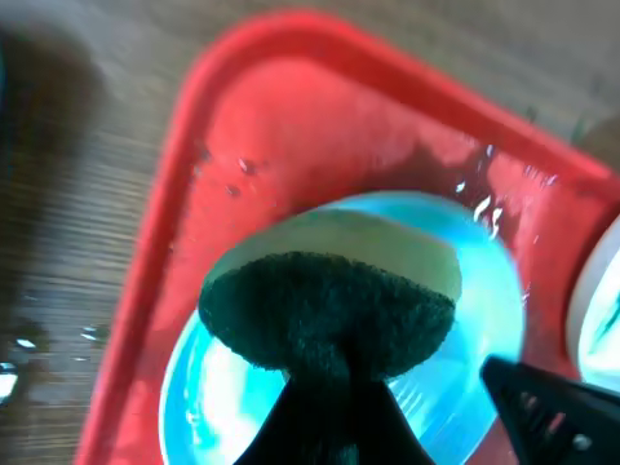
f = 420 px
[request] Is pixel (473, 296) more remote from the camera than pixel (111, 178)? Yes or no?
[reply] Yes
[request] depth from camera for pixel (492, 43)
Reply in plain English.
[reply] The scene depth at pixel (492, 43) is 19.4 centimeters.
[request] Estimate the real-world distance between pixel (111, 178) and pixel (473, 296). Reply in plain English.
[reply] distance from pixel (111, 178) to pixel (473, 296) is roughly 17.6 centimeters
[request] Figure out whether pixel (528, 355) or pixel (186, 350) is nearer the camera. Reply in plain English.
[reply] The nearer to the camera, of pixel (186, 350) and pixel (528, 355), is pixel (186, 350).
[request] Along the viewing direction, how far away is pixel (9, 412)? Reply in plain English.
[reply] The estimated depth of pixel (9, 412) from the camera is 16.9 centimeters.
